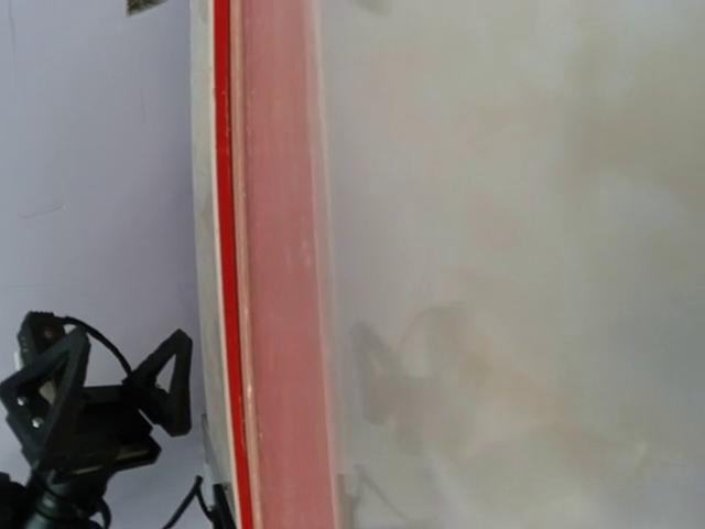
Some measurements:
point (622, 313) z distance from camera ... 8.4 centimetres
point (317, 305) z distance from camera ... 22.4 centimetres
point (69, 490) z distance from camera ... 36.6 centimetres
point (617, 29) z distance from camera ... 7.8 centimetres
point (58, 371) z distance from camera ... 34.0 centimetres
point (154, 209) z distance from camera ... 60.2 centimetres
